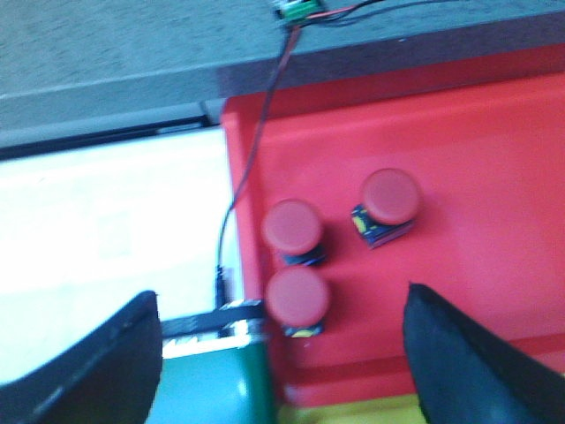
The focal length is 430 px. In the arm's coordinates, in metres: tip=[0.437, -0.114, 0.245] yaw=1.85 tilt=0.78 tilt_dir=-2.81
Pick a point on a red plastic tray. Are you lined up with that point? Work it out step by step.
Red plastic tray: at (481, 146)
Going straight down, the gripper lands at: (307, 368)
Offset right in the image: about 0.152 m
Offset up in the image: about 0.172 m
Image right, in the arm's axes = (cos(yaw), sin(yaw)) = (cos(1.85), sin(1.85)) = (-0.276, 0.961)
Image up, in the arm's axes = (-sin(yaw), cos(yaw)) = (-0.961, -0.276)
Move = offset right * image right + offset up * image up = 0.152 * (-0.276, 0.961) + 0.172 * (-0.961, -0.276) = (-0.207, 0.099) m
Target = tip + move = (0.437, -0.114) + (-0.207, 0.099) = (0.230, -0.015) m
Length of the move = sqrt((-0.207)^2 + 0.099^2) = 0.229 m
Lined up (within 0.02 m)? 0.229 >= 0.02, so no
